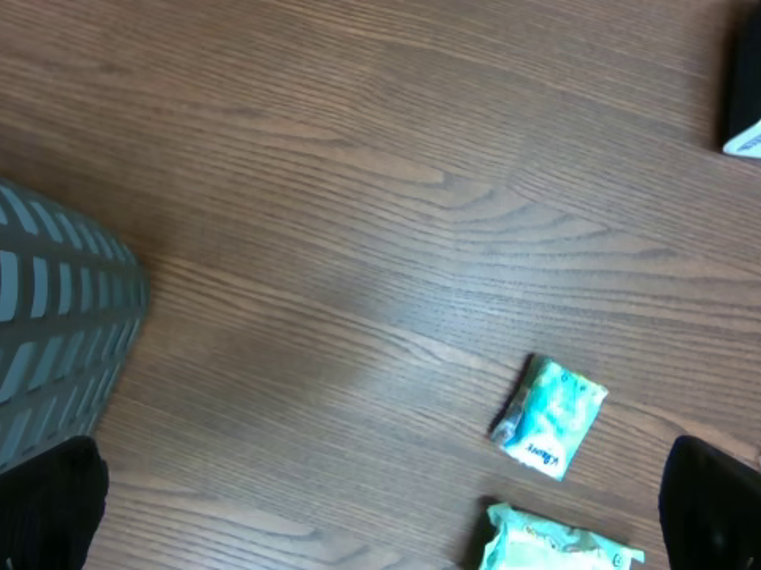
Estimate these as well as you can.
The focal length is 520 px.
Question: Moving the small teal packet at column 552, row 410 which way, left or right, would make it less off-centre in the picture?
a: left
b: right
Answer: a

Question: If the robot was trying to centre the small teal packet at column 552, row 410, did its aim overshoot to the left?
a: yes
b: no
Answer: a

